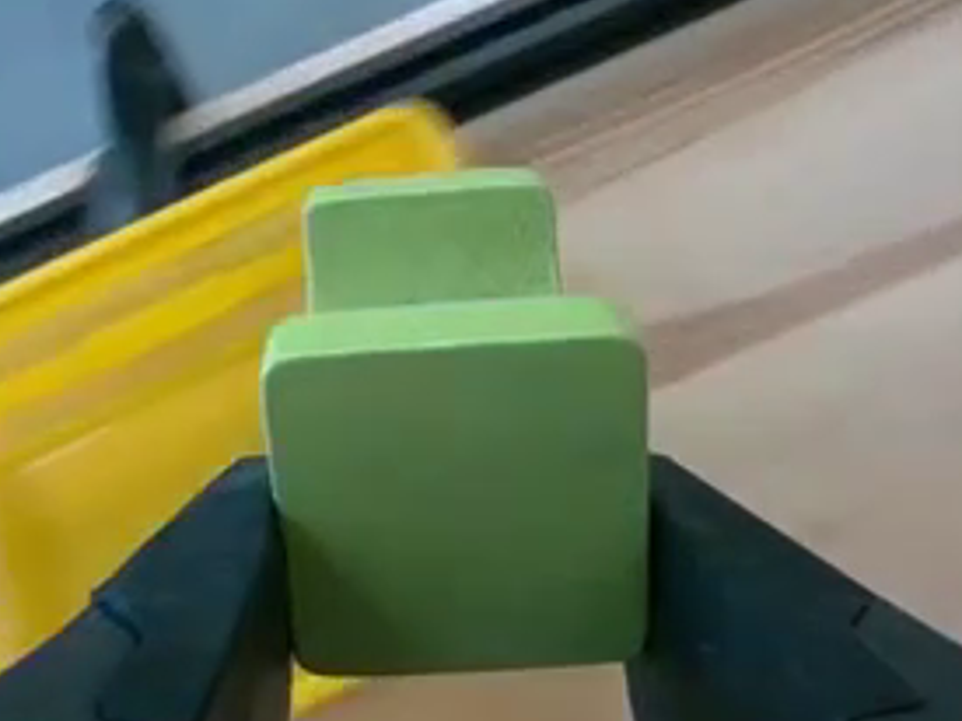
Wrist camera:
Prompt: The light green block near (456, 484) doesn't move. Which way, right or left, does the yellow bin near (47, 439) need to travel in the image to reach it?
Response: right

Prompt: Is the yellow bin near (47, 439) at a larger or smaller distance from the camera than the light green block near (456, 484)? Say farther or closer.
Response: farther

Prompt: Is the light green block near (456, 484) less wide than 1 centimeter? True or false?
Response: false

